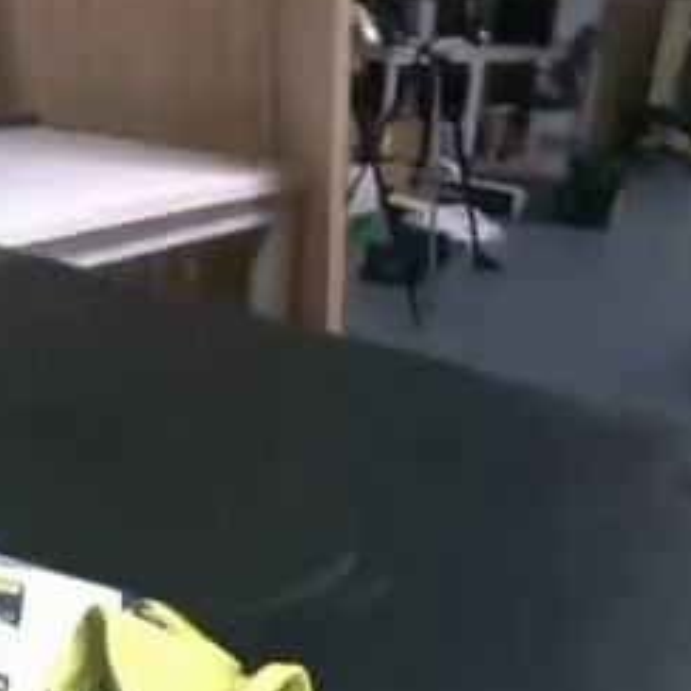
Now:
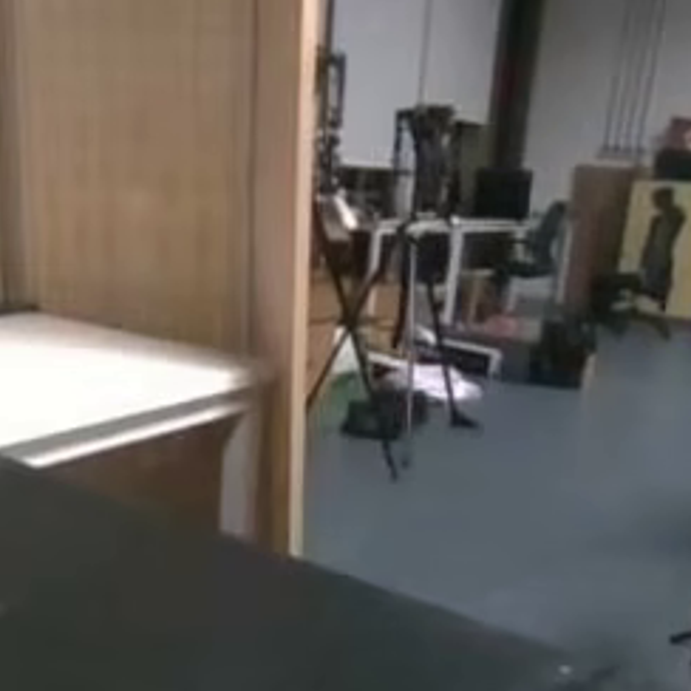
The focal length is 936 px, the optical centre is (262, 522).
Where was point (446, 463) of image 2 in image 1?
[473, 308]
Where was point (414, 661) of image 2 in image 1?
[527, 439]
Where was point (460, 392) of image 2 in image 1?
[483, 233]
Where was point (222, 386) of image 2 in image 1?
[248, 191]
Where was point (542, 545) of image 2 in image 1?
[575, 388]
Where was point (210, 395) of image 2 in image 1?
[235, 200]
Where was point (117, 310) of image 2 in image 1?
[125, 124]
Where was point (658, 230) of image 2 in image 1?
out of view
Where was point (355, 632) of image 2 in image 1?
[450, 411]
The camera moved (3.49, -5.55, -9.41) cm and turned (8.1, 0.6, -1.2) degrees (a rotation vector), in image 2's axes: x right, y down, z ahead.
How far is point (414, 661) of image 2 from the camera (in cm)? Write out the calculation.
Match in image 1: (527, 439)
Lens distortion: small
Corrected for the turn = (527, 439) rotated by (-8.1, -0.6, 1.2) degrees = (516, 577)
Disparity in x = 516 − 414 = 102 px
Pixels from centre = 516 − 262 = 254 px
Depth = (focal length × move right − pixels from centre × move ahead) / disparity = (936 × 3.49 − 254 × (-9.41)) / 102 = (3266.64 − (-2390.14)) / 102 = 5656.78 / 102 = 55.5 cm
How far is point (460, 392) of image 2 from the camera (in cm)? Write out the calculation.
Match in image 1: (483, 233)
Lens distortion: small
Corrected for the turn = (483, 233) rotated by (-8.1, -0.6, 1.2) degrees = (470, 378)
Disparity in y = 378 − 392 = -14 px
Pixels from centre = 378 − 522 = -144 px
Depth = (focal length × move down − pixels from centre × move ahead) / disparity = (936 × (-5.55) − (-144) × (-9.41)) / (-14) = (-5194.8 − 1355.04) / (-14) = -6549.84 / (-14) = 467.8 cm
